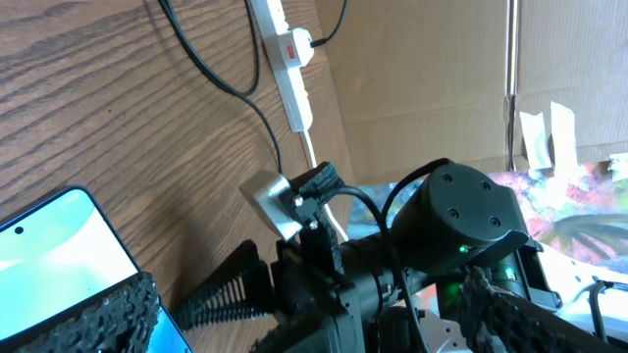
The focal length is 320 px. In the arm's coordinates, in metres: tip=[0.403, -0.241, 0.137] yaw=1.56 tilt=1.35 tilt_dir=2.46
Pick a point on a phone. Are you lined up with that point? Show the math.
Phone: pixel (66, 259)
Going straight down, the gripper lands at: (6, 294)
Error right in the image ≈ 0.020 m
Error up in the image ≈ 0.018 m
Image right, in the arm's axes = (cos(yaw), sin(yaw)) = (cos(1.56), sin(1.56)) = (0.011, 1.000)
Image up, in the arm's axes = (-sin(yaw), cos(yaw)) = (-1.000, 0.011)
Move = error right × image right + error up × image up = 0.020 × (0.011, 1.000) + 0.018 × (-1.000, 0.011) = (-0.018, 0.020) m
Goal = tip + move = (0.403, -0.241) + (-0.018, 0.020) = (0.385, -0.221) m
Length of the move = √((-0.018)² + 0.020²) = 0.027 m
Lined up (within 0.02 m)? 0.027 ≥ 0.02, so no
